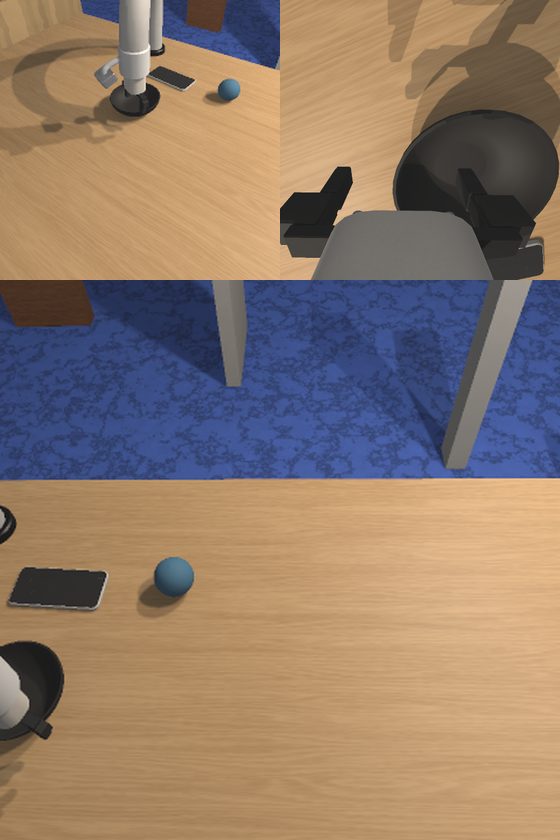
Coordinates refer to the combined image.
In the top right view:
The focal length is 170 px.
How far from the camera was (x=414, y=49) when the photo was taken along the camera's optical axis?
156 millimetres

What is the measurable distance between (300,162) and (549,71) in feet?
0.90

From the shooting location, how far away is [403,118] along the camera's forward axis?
0.18m

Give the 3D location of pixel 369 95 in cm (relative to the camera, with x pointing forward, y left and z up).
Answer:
(16.6, 5.1, 4.4)

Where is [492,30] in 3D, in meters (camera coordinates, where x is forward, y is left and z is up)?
(0.157, -0.063, 0.096)

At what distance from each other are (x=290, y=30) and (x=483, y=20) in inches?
6.53

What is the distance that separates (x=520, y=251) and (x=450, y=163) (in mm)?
183

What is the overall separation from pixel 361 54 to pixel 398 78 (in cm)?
3.8

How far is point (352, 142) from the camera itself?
0.18 meters

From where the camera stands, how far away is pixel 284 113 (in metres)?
0.16

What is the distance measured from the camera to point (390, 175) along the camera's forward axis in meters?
0.20

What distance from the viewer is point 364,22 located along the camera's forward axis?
14.4cm

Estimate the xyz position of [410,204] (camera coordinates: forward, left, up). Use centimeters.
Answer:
(18.7, 1.1, -7.1)

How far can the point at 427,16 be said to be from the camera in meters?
0.15

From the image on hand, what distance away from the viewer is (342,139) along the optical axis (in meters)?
0.18

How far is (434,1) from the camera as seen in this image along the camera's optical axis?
0.14 m
